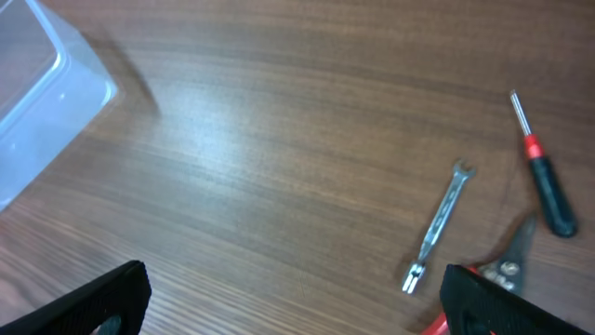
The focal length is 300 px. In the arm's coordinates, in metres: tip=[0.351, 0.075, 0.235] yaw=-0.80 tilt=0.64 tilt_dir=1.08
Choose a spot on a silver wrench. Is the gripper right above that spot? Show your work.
Silver wrench: at (438, 228)
Going straight down, the gripper lands at: (344, 236)
Error right in the image ≈ 0.096 m
Error up in the image ≈ 0.010 m
Image right, in the arm's axes = (cos(yaw), sin(yaw)) = (cos(-0.80), sin(-0.80)) = (0.697, -0.717)
Image up, in the arm's axes = (-sin(yaw), cos(yaw)) = (0.717, 0.697)
Move = error right × image right + error up × image up = 0.096 × (0.697, -0.717) + 0.010 × (0.717, 0.697) = (0.074, -0.062) m
Target = tip + move = (0.351, 0.075) + (0.074, -0.062) = (0.425, 0.013) m
Length of the move = √(0.074² + (-0.062)²) = 0.097 m
Lined up (within 0.02 m)? 0.097 ≥ 0.02, so no
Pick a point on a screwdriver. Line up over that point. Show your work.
Screwdriver: at (546, 186)
Going straight down, the gripper lands at: (344, 236)
Error right in the image ≈ 0.191 m
Error up in the image ≈ 0.050 m
Image right, in the arm's axes = (cos(yaw), sin(yaw)) = (cos(-0.80), sin(-0.80)) = (0.697, -0.717)
Image up, in the arm's axes = (-sin(yaw), cos(yaw)) = (0.717, 0.697)
Move = error right × image right + error up × image up = 0.191 × (0.697, -0.717) + 0.050 × (0.717, 0.697) = (0.169, -0.102) m
Target = tip + move = (0.351, 0.075) + (0.169, -0.102) = (0.520, -0.027) m
Length of the move = √(0.169² + (-0.102)²) = 0.197 m
Lined up before the move (within 0.02 m)? 0.197 ≥ 0.02, so no
